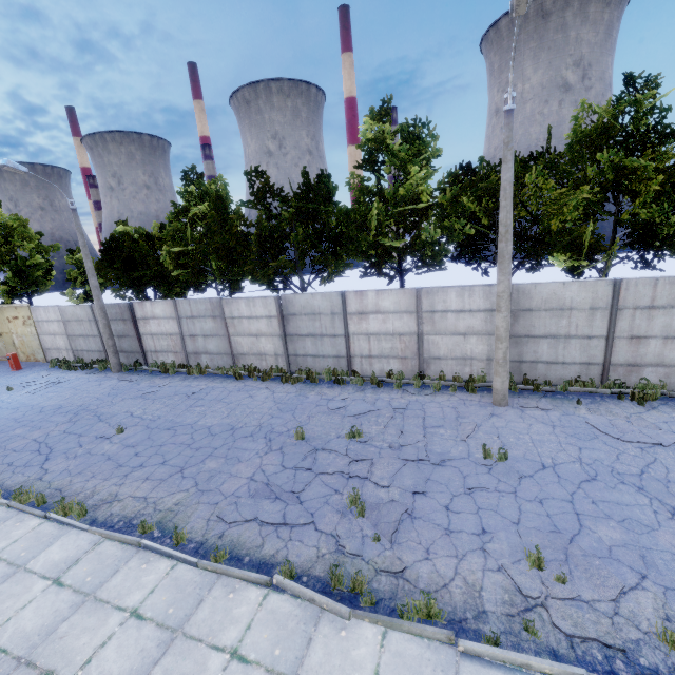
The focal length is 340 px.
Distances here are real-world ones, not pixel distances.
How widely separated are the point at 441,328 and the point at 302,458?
7118mm

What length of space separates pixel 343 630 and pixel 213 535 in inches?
130

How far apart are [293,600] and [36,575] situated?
5.10 m

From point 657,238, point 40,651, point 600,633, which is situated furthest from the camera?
point 657,238

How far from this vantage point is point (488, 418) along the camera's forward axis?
10359 mm

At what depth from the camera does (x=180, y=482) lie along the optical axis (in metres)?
8.73

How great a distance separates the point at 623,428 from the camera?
30.1 feet

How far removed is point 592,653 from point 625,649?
0.42 metres

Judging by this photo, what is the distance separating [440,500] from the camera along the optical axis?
23.9 ft

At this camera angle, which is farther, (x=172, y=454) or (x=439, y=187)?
(x=439, y=187)

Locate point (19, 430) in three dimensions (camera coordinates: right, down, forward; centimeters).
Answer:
(-1189, 349, 1262)

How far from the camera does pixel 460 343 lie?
41.9 feet

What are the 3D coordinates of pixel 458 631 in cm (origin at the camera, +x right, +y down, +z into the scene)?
(173, 421, 483)

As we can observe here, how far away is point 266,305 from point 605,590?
13349mm

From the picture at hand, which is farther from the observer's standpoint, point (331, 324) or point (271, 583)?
point (331, 324)

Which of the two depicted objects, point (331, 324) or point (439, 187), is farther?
point (439, 187)

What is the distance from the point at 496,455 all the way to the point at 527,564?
3026 mm

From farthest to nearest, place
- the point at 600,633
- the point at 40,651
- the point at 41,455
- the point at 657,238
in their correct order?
1. the point at 657,238
2. the point at 41,455
3. the point at 40,651
4. the point at 600,633

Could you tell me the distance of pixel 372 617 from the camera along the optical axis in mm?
5016

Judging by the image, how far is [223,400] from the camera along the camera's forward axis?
13.6 m

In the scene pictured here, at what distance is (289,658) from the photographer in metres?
4.70

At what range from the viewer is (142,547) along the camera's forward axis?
6.80 meters

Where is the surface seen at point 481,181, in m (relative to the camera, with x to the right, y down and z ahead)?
(6.24, -6.74, 14.62)
